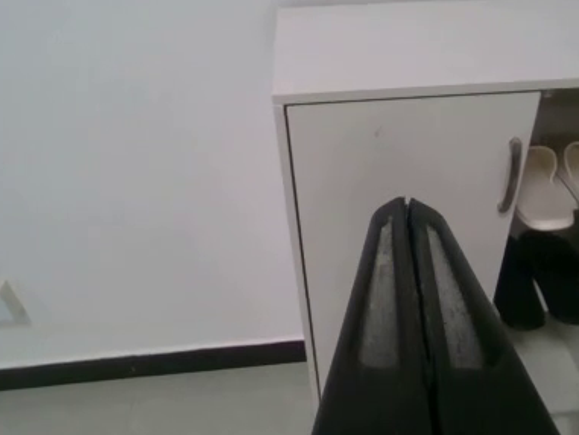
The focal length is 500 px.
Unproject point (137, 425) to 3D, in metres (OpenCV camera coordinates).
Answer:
(-0.294, 0.408, 1.017)

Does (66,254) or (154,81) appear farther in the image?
(66,254)

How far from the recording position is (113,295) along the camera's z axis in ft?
3.118

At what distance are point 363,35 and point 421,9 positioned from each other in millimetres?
125

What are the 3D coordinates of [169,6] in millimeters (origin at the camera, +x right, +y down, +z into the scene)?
(-142, -256, 645)

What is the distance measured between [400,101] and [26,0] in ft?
1.577

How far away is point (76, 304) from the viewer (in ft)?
3.157

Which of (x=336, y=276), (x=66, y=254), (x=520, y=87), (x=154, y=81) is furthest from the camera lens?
(x=66, y=254)

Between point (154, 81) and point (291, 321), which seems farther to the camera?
point (291, 321)

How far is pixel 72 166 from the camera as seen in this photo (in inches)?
30.82

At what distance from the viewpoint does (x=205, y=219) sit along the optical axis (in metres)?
0.842

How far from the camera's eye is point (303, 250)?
52.5 cm

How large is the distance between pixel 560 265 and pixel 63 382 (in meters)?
0.992

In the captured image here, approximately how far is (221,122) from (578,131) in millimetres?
548

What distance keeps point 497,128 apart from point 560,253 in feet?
1.372

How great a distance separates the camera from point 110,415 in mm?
1038

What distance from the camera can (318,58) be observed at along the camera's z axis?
0.474m

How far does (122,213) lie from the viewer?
83.5cm

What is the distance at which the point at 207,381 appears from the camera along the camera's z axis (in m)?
1.062

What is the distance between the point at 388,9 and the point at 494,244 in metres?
0.309

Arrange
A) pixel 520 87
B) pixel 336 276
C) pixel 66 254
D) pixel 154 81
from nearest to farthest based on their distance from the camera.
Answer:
pixel 520 87
pixel 336 276
pixel 154 81
pixel 66 254

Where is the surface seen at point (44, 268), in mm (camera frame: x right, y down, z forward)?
(-406, 87, 906)

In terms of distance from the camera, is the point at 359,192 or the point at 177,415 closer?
the point at 359,192
